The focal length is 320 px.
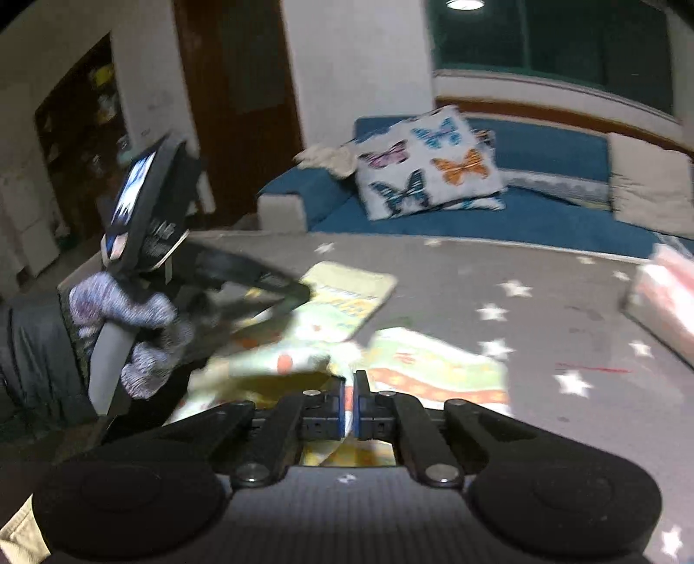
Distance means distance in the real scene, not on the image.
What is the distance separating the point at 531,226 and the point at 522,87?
47.71 inches

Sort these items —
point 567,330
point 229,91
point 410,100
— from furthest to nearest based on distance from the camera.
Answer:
point 229,91
point 410,100
point 567,330

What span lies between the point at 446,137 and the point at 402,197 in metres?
0.358

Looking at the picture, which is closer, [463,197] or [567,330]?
[567,330]

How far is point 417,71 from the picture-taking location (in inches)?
53.28

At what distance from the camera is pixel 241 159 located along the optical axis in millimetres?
2110

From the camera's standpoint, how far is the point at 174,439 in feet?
0.215

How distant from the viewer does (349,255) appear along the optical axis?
1.254 feet

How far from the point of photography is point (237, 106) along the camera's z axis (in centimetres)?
188.5

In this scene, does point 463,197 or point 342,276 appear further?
point 463,197

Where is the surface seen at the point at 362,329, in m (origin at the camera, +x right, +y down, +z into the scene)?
(0.014, 0.025, 0.276)

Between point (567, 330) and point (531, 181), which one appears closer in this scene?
point (567, 330)

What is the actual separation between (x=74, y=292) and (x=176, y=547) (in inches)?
7.55

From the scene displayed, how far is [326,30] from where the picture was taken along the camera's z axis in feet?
4.290

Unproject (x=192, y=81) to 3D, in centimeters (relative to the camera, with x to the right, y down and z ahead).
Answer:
(-105.1, -149.4, 165.1)

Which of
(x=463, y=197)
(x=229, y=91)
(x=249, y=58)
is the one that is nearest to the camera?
(x=463, y=197)

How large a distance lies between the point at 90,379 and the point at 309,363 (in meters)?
0.142

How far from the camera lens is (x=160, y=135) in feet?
6.445

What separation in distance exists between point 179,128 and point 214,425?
2542 mm

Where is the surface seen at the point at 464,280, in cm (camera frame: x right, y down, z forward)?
(12.1, -2.1, 31.6)

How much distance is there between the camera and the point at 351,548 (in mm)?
37

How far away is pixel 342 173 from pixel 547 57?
5.985ft

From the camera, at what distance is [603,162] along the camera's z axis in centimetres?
111.6
